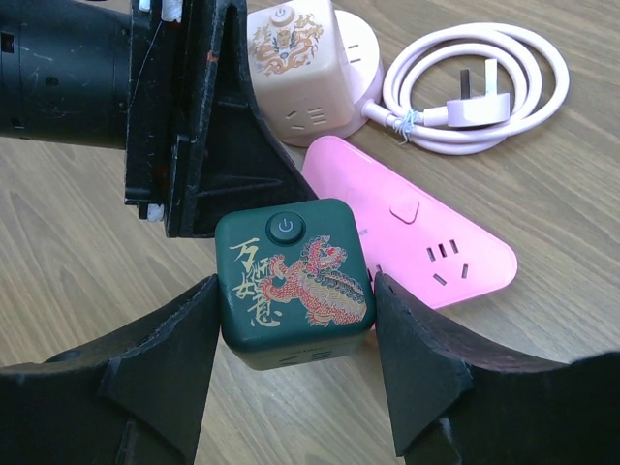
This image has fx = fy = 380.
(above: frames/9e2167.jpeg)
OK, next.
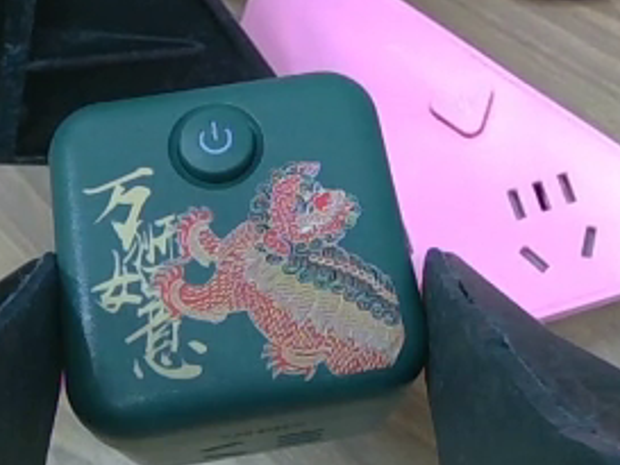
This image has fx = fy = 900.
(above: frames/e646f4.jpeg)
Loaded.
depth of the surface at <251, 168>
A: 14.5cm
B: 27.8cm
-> A
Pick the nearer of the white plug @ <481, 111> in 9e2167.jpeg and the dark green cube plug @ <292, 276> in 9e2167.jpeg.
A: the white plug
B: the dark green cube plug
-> B
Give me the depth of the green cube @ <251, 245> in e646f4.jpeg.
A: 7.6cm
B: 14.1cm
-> B
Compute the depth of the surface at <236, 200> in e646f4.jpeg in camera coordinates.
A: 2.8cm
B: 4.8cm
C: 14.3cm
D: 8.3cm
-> C
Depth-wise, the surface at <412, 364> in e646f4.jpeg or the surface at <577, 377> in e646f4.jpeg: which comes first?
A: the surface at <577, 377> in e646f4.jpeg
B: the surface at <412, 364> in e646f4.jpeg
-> A
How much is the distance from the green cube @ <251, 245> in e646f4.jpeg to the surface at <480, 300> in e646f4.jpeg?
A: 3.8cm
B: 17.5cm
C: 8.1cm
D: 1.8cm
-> A
